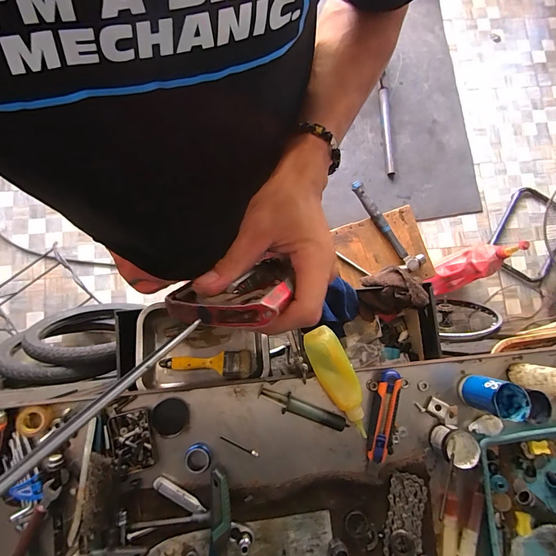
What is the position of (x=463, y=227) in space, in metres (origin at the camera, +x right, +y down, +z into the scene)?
(0.917, -0.249, 1.625)

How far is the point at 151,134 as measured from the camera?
0.351m

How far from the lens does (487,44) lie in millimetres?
1792

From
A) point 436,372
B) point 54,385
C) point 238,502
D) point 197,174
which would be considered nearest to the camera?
point 197,174

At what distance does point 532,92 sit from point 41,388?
2602 mm

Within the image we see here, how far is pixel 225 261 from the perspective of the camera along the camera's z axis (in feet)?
0.759

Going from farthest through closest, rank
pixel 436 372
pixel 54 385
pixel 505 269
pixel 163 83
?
pixel 505 269
pixel 54 385
pixel 436 372
pixel 163 83

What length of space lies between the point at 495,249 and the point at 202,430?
1.280 metres

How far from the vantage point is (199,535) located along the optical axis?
493 millimetres

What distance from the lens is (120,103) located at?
1.088ft

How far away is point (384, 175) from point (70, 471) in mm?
1616

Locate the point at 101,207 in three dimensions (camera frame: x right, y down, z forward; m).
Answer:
(-0.188, -0.075, 0.350)

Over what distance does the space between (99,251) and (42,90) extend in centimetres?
142.0

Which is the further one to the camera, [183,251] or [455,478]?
[455,478]

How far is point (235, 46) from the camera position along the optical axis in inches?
7.24

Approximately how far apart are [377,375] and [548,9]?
2.566 meters

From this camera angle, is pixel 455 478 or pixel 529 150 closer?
pixel 455 478

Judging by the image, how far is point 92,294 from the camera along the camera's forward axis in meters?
1.399

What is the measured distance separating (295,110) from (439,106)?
69.44 inches

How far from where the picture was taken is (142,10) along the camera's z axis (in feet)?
0.517

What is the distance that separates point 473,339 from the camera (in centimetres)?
114.7

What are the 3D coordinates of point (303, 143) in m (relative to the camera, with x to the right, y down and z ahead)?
(0.022, -0.115, 0.281)

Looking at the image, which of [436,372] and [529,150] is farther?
[529,150]
